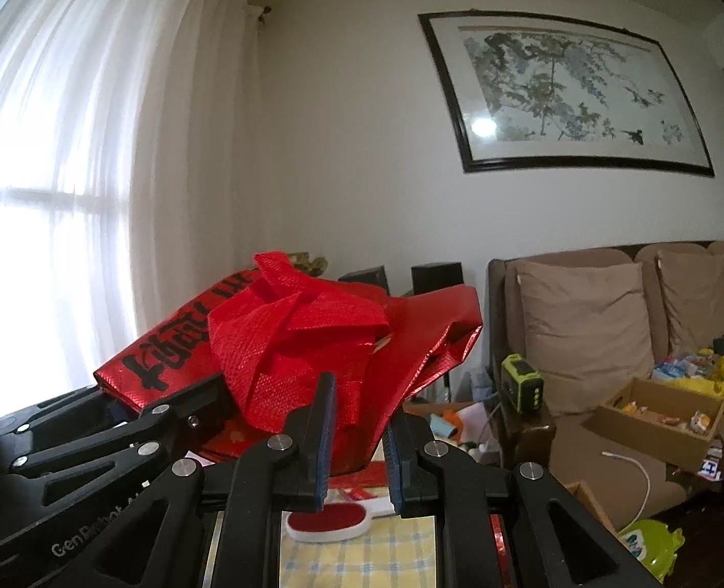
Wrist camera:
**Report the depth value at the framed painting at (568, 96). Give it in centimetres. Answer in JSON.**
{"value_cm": 105.6}

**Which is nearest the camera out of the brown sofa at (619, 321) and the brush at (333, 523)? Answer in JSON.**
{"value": "brush"}

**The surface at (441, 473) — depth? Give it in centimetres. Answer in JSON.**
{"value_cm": 7.0}

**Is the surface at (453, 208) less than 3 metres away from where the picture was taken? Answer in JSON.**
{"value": true}

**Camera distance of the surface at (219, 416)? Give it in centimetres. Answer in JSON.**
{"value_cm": 11.0}

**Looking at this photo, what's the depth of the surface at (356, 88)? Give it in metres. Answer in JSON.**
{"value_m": 1.267}

